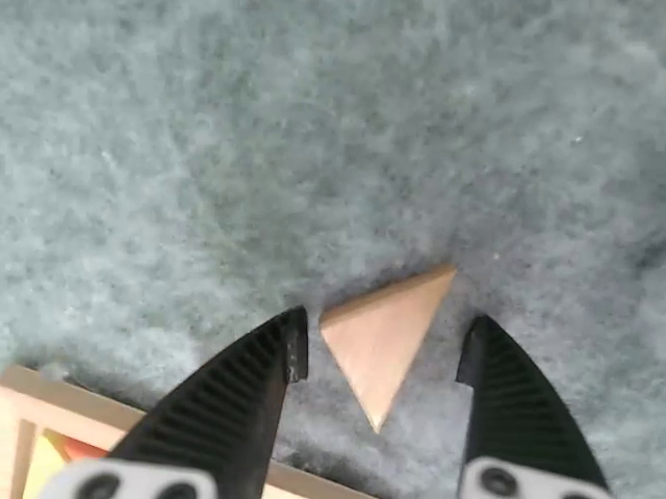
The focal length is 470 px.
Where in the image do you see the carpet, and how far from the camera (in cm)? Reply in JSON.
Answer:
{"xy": [311, 125], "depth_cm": 10.6}

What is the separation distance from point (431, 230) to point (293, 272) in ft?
0.118

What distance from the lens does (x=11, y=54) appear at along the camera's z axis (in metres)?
0.106

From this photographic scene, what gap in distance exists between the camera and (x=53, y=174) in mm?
116

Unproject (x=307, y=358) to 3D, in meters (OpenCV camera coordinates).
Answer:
(-0.009, 0.029, 0.126)

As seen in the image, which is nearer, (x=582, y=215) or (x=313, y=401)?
(x=582, y=215)

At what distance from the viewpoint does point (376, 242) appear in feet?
0.375

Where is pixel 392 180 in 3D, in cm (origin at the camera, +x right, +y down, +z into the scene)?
(1.2, -1.6, 10.8)

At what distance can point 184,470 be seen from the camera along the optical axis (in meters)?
0.075

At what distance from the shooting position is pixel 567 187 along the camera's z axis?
105 mm

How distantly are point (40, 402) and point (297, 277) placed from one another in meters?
0.086

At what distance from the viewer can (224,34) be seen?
0.100 m

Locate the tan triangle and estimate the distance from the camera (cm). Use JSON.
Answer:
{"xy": [383, 338], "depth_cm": 12.1}

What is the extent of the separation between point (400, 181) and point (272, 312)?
0.048 metres

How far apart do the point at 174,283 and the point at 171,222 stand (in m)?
0.017

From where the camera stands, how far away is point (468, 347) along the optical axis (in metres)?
0.116

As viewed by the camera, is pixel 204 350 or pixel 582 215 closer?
pixel 582 215

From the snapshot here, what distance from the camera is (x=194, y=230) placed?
0.118m

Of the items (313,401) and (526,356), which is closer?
(526,356)
